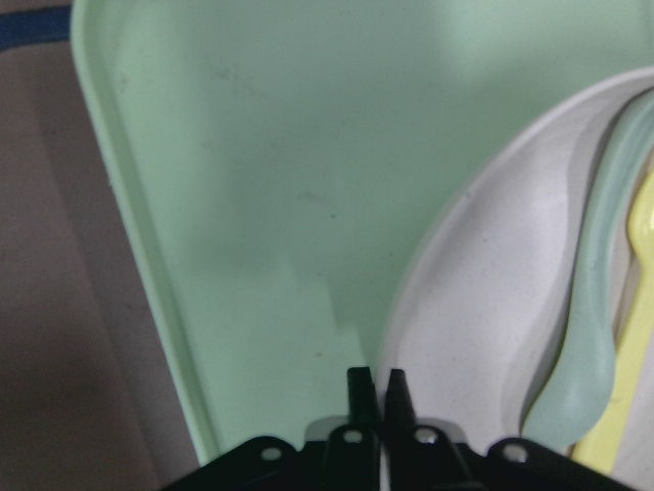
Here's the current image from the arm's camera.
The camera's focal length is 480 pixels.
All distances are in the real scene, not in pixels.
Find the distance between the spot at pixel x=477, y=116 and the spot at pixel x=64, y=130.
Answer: Straight line: 14.9 centimeters.
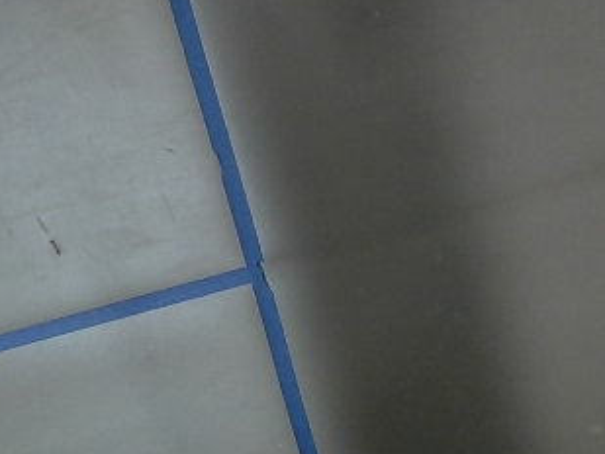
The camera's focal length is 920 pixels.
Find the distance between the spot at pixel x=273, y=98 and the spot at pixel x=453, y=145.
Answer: Straight line: 9.8 centimeters.
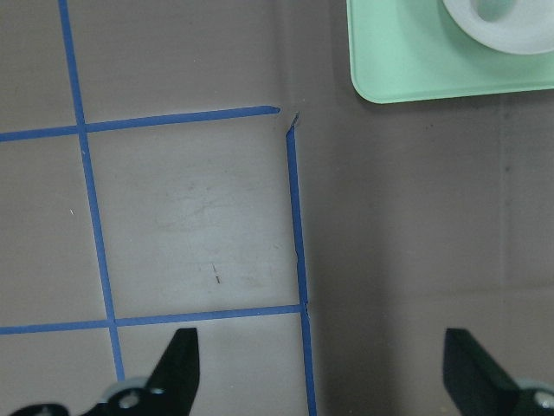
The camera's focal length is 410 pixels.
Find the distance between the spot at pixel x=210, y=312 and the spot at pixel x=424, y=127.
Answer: Straight line: 33.5 centimeters.
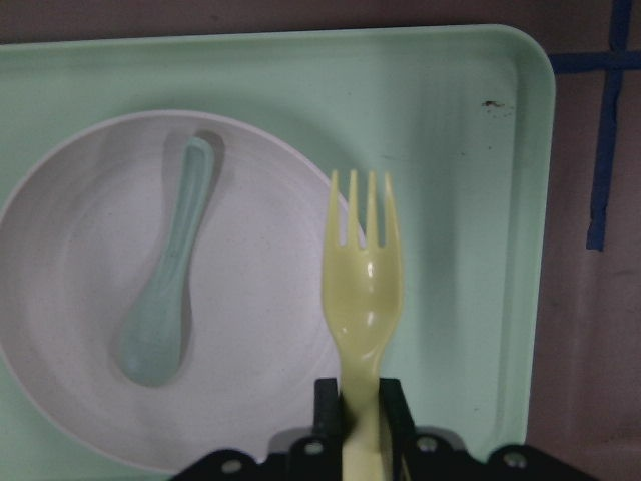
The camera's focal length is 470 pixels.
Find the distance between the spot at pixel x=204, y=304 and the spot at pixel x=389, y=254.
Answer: Straight line: 14.0 centimeters.
